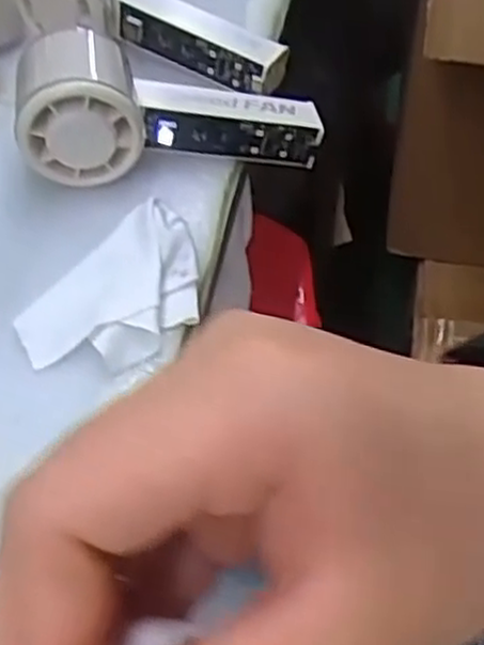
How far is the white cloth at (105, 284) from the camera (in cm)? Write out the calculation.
Edges: (33, 368), (188, 225)
Physical size: about 9.1 cm
Apparent size = sqrt((188 - 33)^2 + (368 - 225)^2) = 211 px
Focal length: about 850 px
Depth = focal length * physical size / apparent size = 850 * 9.1 / 211 = 36.7 cm
